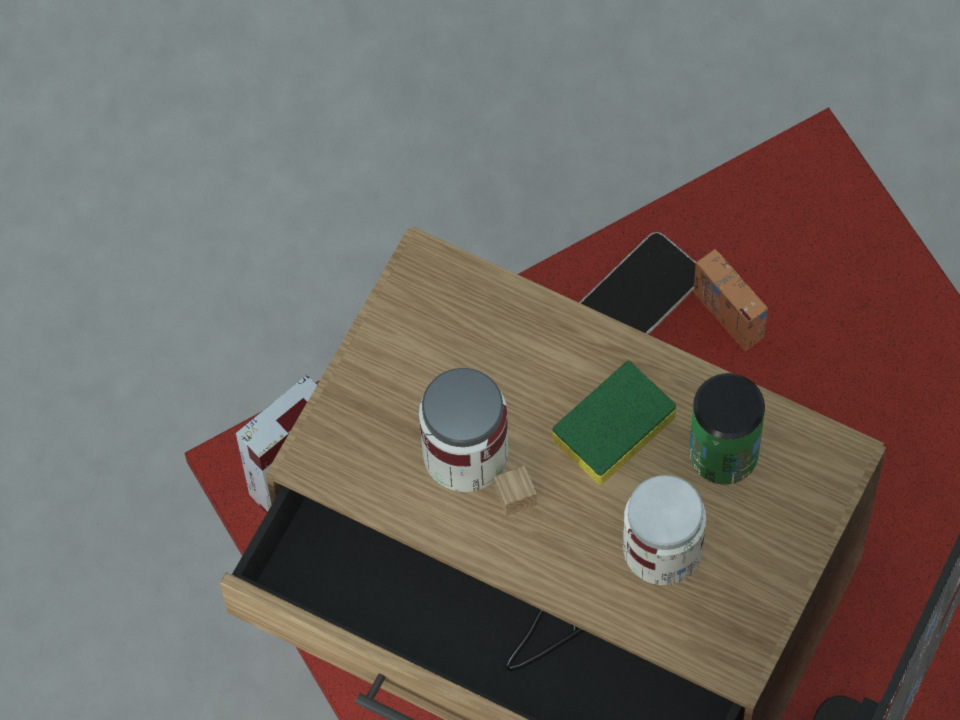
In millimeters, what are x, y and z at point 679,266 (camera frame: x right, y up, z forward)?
(212, 99, 3835)

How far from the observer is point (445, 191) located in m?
4.564

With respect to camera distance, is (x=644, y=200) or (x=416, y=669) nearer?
(x=416, y=669)

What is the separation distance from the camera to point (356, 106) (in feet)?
15.140

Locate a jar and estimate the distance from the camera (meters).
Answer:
(464, 430), 3.312 meters

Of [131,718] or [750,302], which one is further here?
[131,718]

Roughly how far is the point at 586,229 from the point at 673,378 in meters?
1.094

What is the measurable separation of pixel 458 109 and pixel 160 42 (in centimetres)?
39.8

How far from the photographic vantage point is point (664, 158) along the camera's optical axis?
4576 millimetres

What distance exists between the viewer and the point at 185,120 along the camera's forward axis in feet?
15.131

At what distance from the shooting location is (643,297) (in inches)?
150.44

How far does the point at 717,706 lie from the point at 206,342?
1.249 m

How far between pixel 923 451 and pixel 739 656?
1.621 ft

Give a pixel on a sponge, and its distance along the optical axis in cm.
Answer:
[614, 422], 341.2 cm

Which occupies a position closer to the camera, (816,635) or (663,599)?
(663,599)

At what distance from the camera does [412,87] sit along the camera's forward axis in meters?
4.624

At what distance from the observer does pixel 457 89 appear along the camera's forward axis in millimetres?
4621

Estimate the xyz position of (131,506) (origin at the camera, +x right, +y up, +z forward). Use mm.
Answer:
(-425, -179, 4404)

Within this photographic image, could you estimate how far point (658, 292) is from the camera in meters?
3.823
